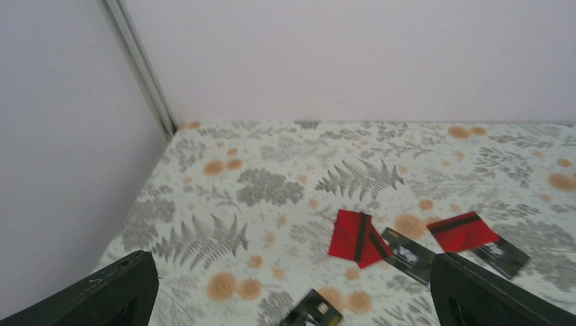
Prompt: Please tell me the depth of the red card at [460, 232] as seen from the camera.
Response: 43.3 centimetres.

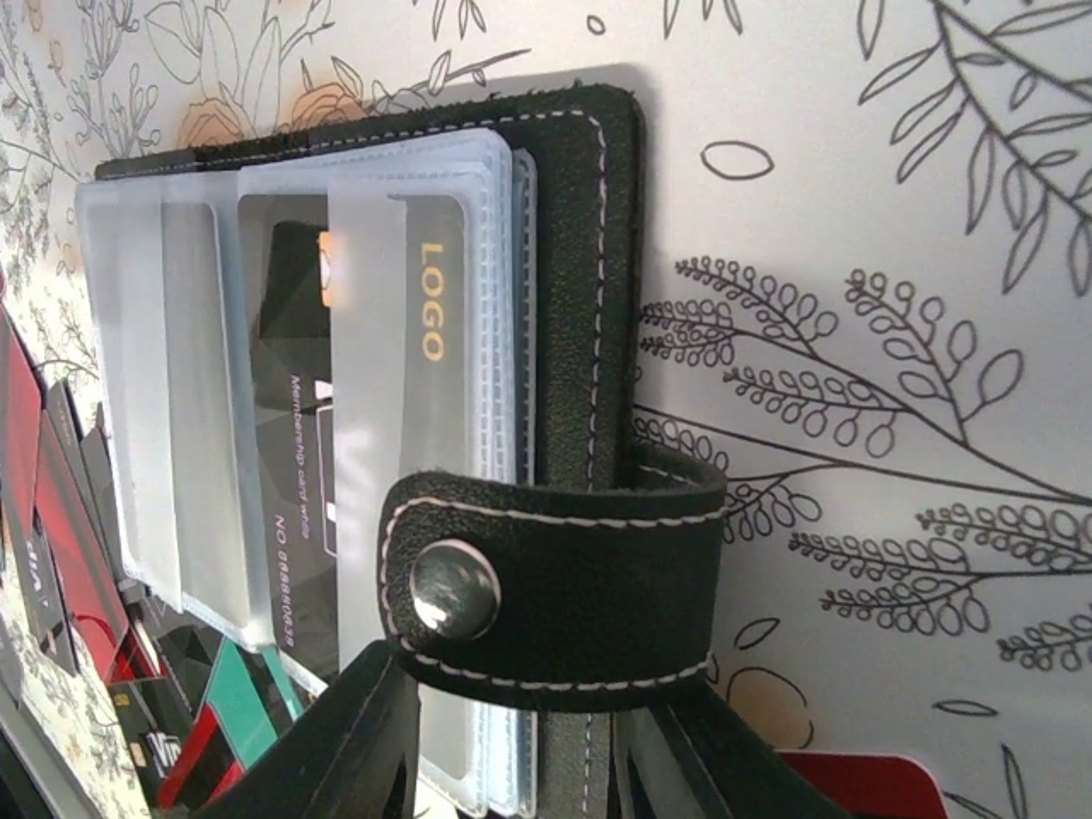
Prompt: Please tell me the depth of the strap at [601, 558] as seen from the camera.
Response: 6.7 centimetres.

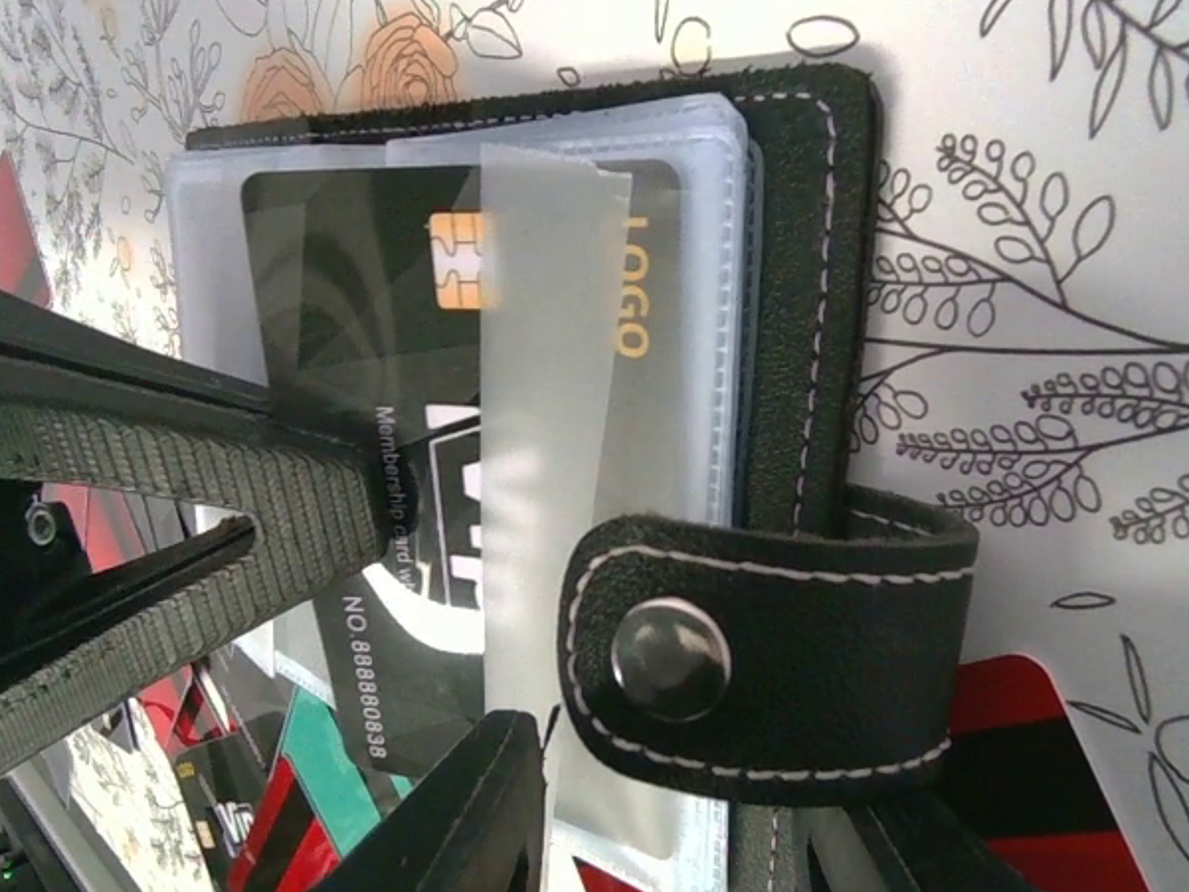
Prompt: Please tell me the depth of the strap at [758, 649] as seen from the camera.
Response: 6.9 centimetres.

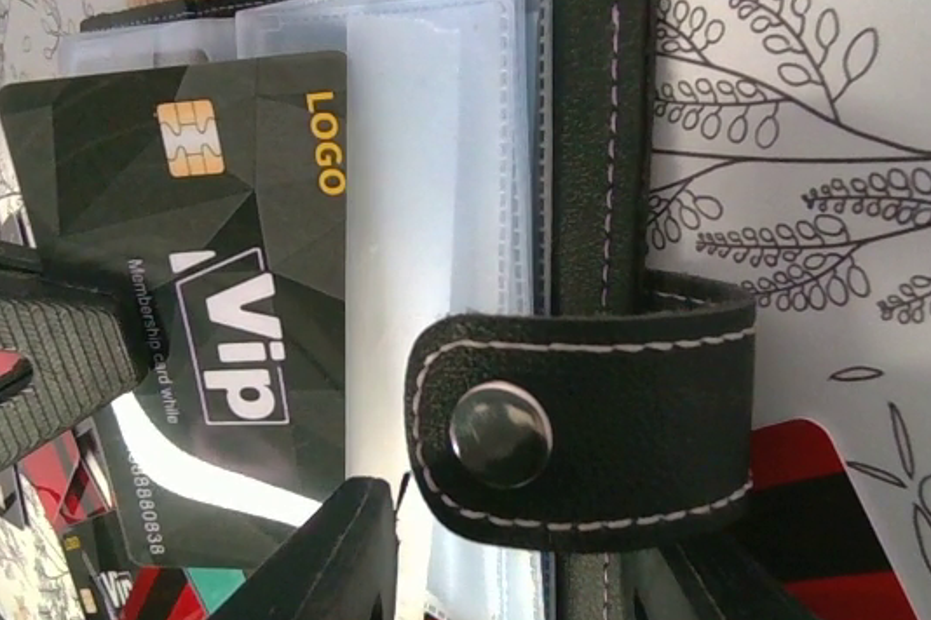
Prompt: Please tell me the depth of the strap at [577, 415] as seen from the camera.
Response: 6.8 centimetres.

